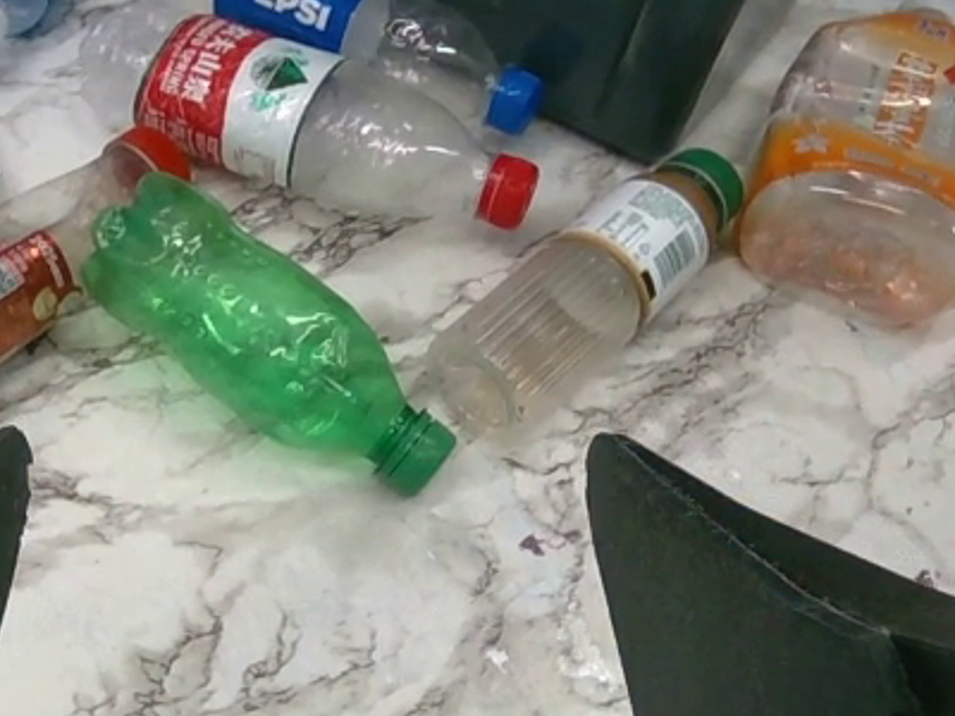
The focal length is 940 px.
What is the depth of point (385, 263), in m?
0.434
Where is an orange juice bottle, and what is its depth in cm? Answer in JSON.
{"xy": [896, 156], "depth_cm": 39.4}
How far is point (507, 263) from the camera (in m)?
0.437
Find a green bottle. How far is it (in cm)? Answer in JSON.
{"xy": [275, 347], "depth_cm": 34.2}
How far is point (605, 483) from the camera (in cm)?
14.0
